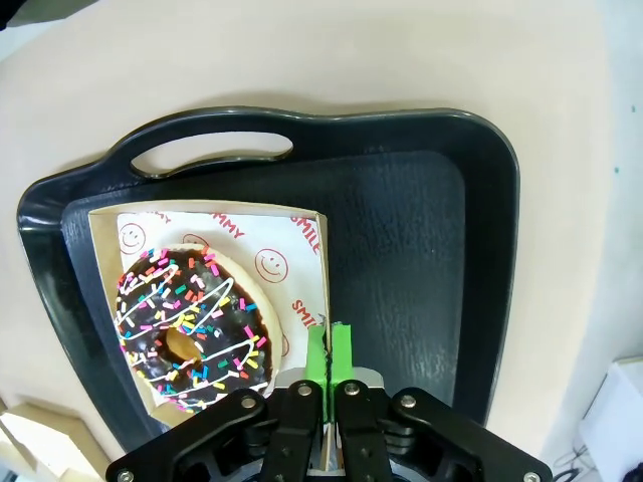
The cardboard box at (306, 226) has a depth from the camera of 6.1 inches.
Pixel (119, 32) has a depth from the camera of 6.2 inches.
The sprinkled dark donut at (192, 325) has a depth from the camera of 6.3 inches.
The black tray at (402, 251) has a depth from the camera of 7.4 inches.
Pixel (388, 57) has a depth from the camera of 6.2 inches.
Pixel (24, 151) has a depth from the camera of 7.3 inches.
